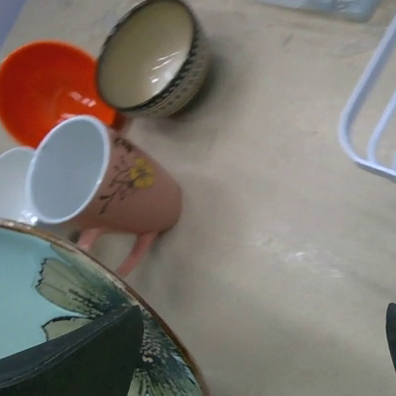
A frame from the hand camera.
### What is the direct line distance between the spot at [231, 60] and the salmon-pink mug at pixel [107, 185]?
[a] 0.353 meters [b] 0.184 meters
b

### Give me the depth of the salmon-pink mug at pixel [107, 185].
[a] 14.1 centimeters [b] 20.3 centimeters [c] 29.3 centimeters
c

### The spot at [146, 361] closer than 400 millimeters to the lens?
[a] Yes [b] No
a

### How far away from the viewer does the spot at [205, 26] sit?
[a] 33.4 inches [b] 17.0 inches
b

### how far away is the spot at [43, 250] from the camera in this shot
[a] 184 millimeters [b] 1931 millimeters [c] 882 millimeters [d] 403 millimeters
a

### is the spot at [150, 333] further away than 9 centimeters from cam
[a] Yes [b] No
a

